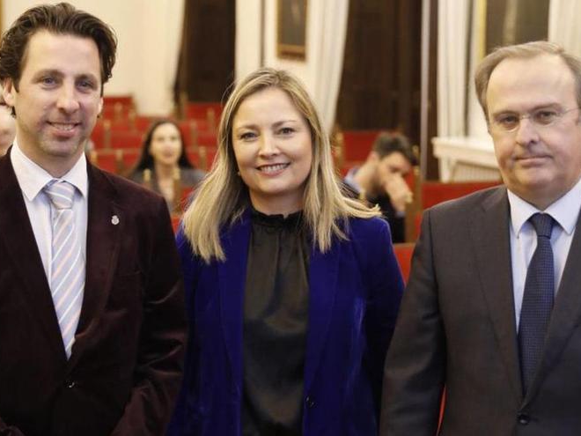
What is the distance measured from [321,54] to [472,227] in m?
9.49

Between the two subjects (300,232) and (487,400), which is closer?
(487,400)

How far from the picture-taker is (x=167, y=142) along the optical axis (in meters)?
7.64

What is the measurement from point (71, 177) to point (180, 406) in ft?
1.94

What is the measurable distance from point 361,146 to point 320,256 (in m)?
8.34

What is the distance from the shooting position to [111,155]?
898cm

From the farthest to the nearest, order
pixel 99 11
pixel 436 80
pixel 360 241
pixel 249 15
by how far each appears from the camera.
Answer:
pixel 99 11, pixel 249 15, pixel 436 80, pixel 360 241

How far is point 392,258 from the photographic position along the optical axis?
9.19 feet

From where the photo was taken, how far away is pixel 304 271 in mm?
2735

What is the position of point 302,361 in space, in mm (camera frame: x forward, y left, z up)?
(2682, -25, -299)

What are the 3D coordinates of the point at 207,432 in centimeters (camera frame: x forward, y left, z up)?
(270, 17, -45)

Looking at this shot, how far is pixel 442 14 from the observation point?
33.8 ft

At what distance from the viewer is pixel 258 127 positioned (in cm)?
274

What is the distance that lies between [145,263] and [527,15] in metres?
7.11

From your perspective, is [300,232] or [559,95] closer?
[559,95]

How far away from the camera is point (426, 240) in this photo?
2.47 m

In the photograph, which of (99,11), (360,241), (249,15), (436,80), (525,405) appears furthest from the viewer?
(99,11)

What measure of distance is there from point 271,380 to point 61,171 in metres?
0.62

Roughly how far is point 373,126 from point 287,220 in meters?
9.33

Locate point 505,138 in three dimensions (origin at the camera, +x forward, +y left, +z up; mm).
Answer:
(2317, -387, 142)

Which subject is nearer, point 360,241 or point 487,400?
point 487,400

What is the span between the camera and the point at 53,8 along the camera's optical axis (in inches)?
97.9

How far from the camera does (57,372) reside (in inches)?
96.9
